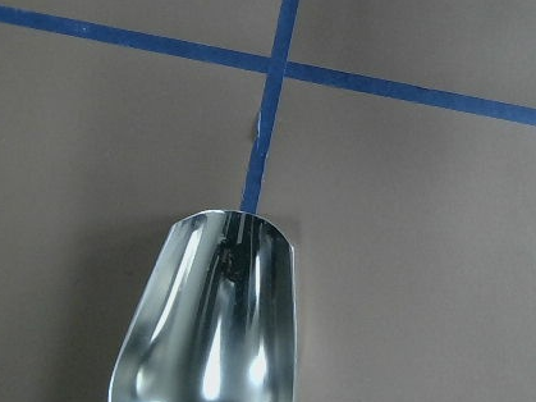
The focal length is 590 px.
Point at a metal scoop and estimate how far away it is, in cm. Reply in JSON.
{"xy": [202, 383], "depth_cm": 32.4}
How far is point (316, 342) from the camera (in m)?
0.352
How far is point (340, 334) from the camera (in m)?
0.352
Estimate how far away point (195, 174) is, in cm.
35.4
